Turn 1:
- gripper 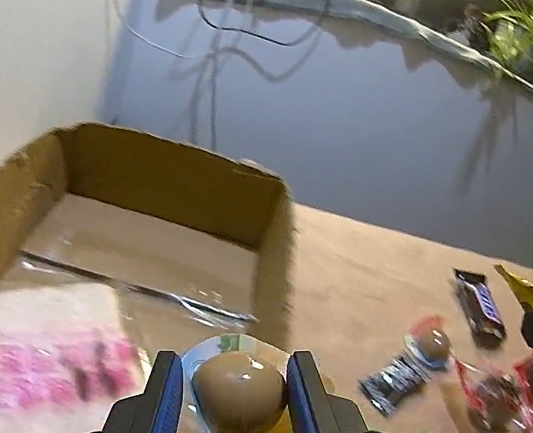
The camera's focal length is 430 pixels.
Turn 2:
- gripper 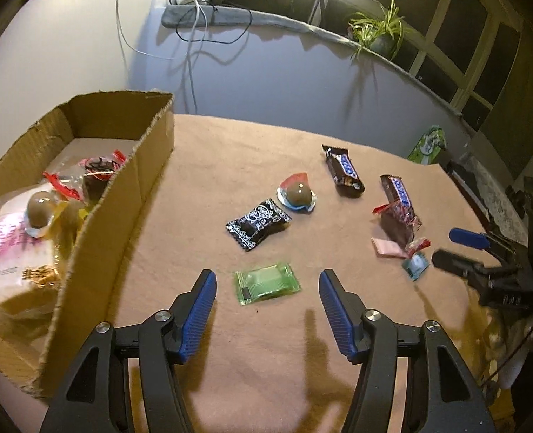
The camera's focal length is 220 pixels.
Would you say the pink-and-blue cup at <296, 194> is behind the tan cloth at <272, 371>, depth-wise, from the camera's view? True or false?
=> True
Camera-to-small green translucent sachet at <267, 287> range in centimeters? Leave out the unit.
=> 14.5
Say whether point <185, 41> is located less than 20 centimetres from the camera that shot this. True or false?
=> False
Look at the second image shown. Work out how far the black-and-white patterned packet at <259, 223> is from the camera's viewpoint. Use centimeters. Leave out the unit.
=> 17.1
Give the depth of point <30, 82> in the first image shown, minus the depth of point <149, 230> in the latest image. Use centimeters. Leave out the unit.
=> 17.5
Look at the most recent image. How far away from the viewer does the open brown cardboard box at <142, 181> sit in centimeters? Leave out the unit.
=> 14.1
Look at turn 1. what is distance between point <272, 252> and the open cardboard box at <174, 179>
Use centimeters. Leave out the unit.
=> 9.0
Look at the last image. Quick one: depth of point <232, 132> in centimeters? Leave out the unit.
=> 26.1
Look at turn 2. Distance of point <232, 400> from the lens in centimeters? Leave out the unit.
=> 9.1
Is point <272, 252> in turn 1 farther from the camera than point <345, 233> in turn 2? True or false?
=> True
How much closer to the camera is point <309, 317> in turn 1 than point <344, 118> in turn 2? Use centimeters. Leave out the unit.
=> 41.3
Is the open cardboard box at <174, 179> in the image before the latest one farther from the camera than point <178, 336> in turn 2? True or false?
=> True
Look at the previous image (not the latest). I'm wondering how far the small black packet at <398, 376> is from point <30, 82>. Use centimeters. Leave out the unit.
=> 38.0
